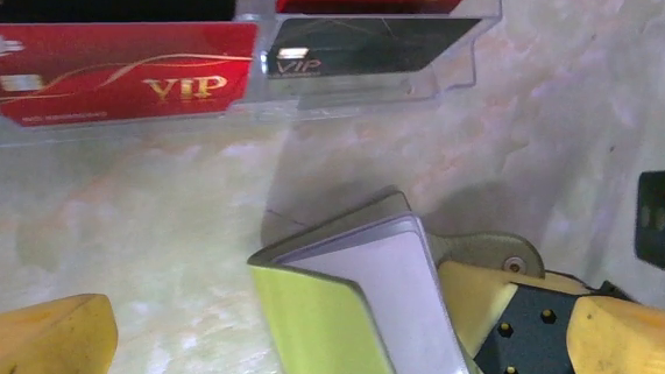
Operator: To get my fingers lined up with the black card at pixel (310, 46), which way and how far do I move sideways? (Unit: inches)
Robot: 0.5 to the left
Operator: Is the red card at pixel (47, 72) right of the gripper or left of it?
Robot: left
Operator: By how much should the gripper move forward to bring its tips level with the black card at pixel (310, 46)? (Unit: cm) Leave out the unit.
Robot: 10.6
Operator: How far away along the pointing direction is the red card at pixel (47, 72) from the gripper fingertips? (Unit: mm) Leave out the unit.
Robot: 69
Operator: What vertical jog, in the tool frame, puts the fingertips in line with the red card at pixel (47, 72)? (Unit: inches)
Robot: 0.9 up
